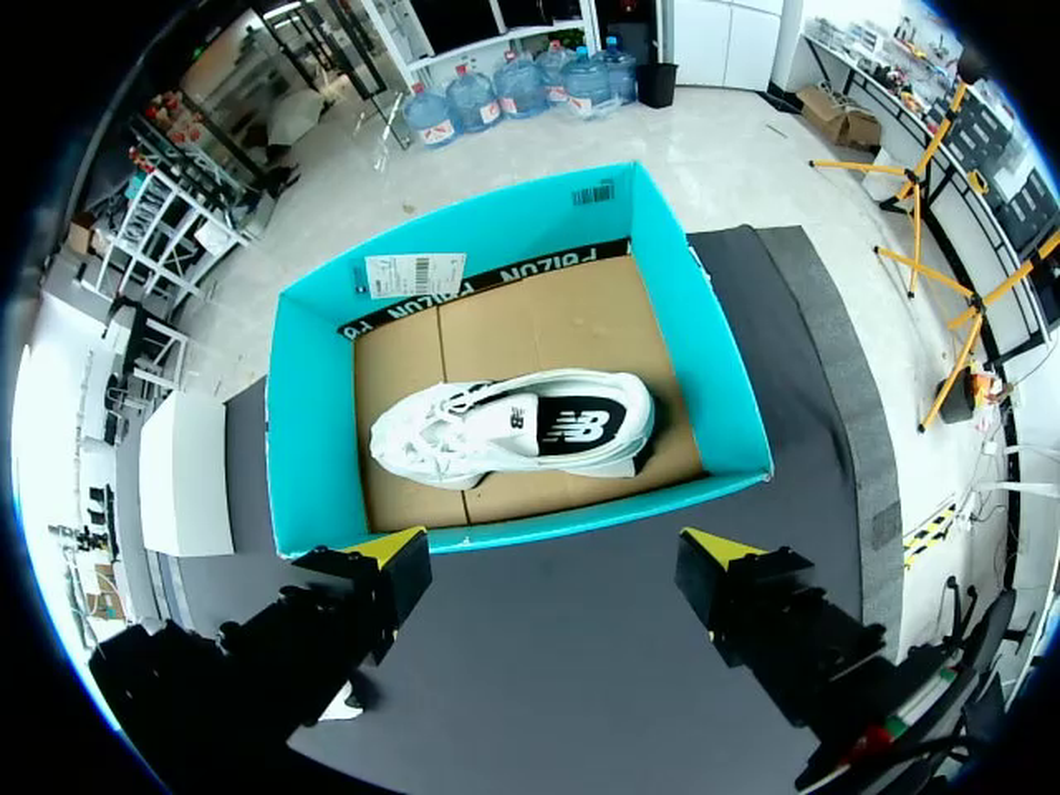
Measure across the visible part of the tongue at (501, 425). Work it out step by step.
Physical span ≈ 4.0 cm
Edge pixels: (501, 399), (501, 446)
Span in the image = 446 − 399 = 47 px
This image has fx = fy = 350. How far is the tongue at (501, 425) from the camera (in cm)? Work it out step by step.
Distance from the camera = focal length × physical span ÷ span in the image = 350 × 4.0 ÷ 47 = 29.8 cm
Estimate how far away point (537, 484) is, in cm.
35.3
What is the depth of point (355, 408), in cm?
40.5
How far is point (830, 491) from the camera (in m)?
0.301
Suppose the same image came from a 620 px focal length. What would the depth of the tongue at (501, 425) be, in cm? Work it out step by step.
Distance from the camera = focal length × physical span ÷ span in the image = 620 × 4.0 ÷ 47 = 52.8 cm
